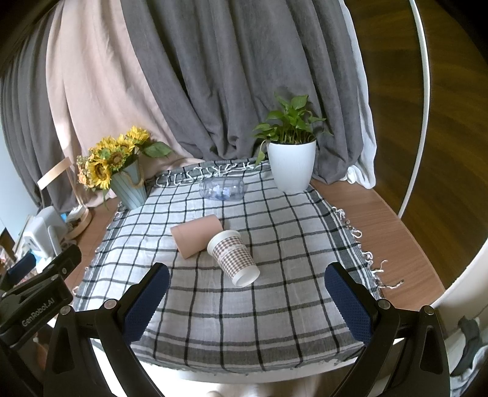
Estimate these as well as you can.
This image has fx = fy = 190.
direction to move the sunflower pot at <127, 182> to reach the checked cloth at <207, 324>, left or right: right
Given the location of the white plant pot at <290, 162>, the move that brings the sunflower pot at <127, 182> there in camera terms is 50.6 cm right, 3.5 cm up and 5.9 cm back.
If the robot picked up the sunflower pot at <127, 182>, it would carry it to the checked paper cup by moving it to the right in the frame.
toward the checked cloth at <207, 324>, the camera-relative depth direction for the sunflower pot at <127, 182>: closer
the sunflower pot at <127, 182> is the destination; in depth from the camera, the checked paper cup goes farther
